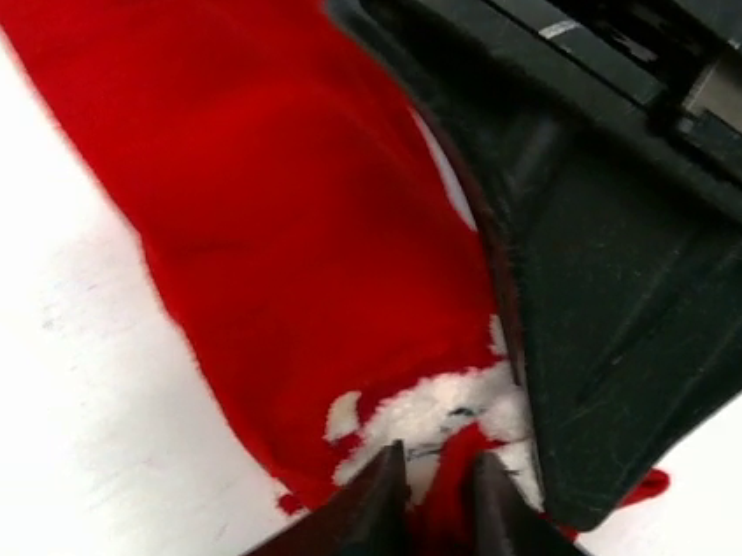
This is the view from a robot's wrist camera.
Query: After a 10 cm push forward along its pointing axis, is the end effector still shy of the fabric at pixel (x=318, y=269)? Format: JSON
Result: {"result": false}
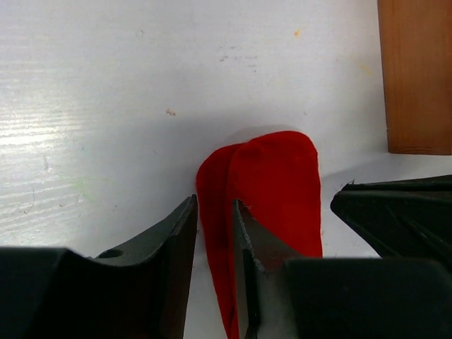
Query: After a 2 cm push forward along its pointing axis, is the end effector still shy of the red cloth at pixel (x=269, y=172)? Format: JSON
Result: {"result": true}
